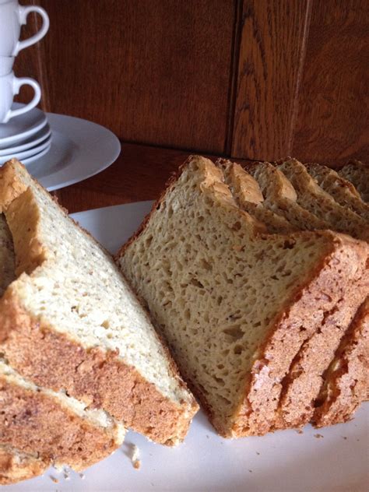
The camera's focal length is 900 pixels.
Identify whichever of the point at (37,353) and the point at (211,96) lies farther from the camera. Looks like the point at (211,96).
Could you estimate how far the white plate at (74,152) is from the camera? 88.3 cm.
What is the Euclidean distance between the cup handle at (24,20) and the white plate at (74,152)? They're about 13.2 cm apart.
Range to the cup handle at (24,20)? 84.7 cm.
